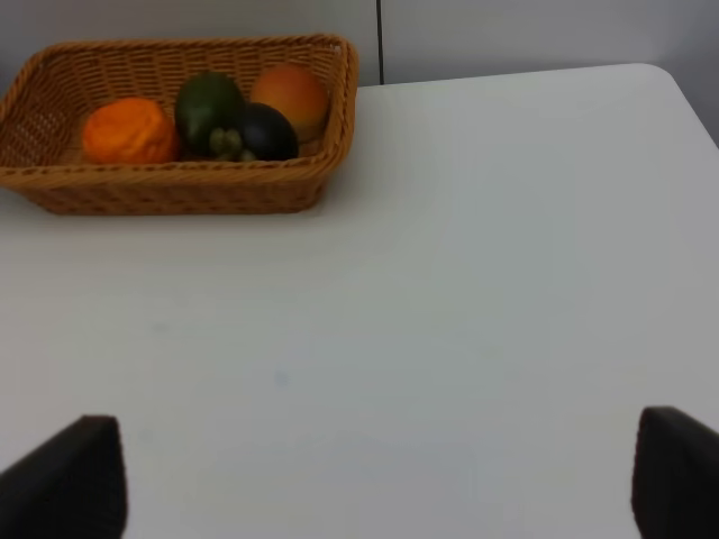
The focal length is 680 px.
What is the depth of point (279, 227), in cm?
54.1
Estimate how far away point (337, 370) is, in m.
0.45
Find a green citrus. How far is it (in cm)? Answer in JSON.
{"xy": [207, 103], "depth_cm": 55.8}
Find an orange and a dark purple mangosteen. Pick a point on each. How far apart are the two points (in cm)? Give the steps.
Orange: at (127, 129), depth ≈ 53.7 cm
Dark purple mangosteen: at (261, 131), depth ≈ 51.9 cm
Difference across the image ≈ 10.7 cm
Depth difference = 53.7 - 51.9 = 1.8 cm
Straight-line distance = √(difference across the image² + depth difference²) = √(10.7² + 1.8²) = 10.9 cm
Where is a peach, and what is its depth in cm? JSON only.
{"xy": [289, 97], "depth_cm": 57.2}
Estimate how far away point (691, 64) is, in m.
0.67
